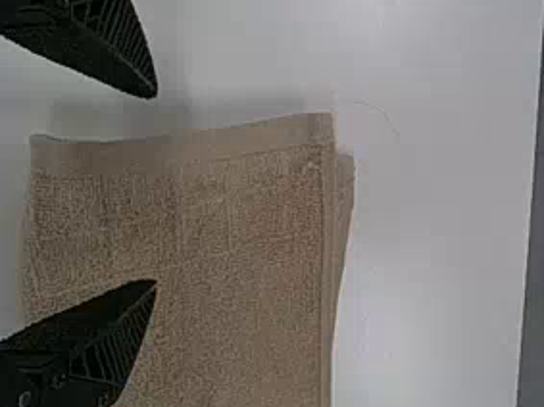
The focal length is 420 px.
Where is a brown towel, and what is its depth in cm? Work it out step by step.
Pixel: (208, 212)
Edge pixels: (25, 266), (341, 266)
Size in pixels = 341 - 25 = 316 px
Physical size ≈ 17.0 cm
Depth = focal length · physical size / size in pixels = 420 · 17.0 / 316 = 22.6 cm
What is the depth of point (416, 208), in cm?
29.8
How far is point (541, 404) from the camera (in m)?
1.91
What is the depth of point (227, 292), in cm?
23.7
